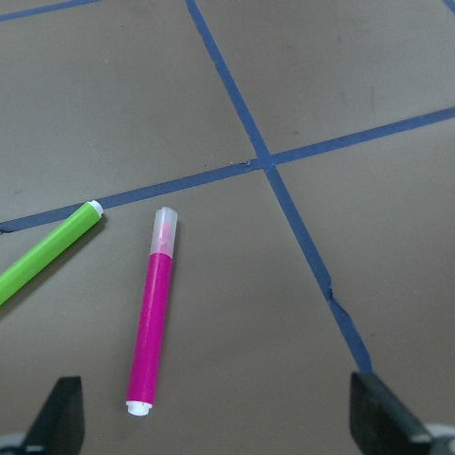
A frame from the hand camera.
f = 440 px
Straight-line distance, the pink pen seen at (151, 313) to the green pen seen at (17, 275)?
~9.1 cm
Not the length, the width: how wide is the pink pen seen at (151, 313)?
~1.6 cm
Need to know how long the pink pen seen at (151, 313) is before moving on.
~13.5 cm
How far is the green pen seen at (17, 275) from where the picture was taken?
~28.6 cm
